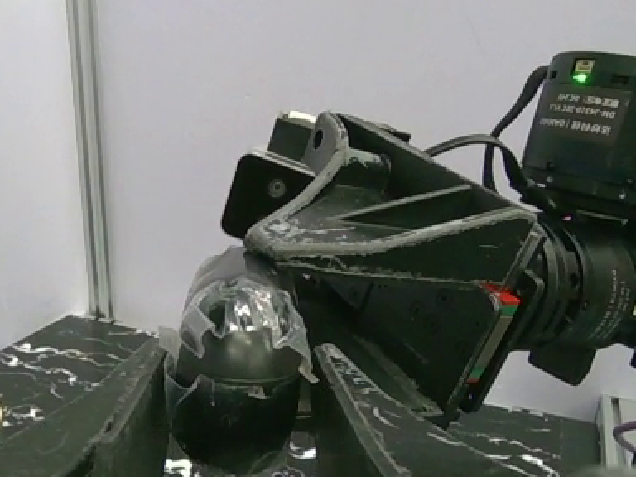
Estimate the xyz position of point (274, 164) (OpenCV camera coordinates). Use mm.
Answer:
(-20, -32, 290)

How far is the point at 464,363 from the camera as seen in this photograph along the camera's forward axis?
0.643ft

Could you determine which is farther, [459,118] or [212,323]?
[459,118]

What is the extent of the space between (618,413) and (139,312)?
2.225ft

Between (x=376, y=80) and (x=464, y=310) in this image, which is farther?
(x=376, y=80)

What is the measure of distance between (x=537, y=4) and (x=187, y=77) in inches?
17.14

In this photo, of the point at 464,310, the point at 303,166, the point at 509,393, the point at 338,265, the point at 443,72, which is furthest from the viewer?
the point at 509,393

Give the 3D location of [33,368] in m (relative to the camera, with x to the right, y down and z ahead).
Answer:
(-0.368, 0.168, 0.794)

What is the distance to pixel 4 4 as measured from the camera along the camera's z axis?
0.78m

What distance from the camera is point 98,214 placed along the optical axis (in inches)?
38.32

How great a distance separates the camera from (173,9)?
857mm

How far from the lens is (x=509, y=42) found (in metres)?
0.74

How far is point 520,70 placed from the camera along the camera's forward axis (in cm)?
74.4

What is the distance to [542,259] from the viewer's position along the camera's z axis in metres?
0.24

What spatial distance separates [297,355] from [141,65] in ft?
2.78

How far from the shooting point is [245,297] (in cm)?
12.8

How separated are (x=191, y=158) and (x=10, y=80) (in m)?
0.26

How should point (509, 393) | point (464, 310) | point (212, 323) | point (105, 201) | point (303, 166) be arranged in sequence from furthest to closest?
point (105, 201), point (509, 393), point (303, 166), point (464, 310), point (212, 323)

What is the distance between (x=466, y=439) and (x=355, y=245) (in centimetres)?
60.6

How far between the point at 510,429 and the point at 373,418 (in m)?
0.68

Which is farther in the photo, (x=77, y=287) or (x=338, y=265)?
(x=77, y=287)

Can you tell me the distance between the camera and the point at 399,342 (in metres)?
0.22

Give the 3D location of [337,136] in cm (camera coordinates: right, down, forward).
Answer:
(0.6, -3.4, 22.5)
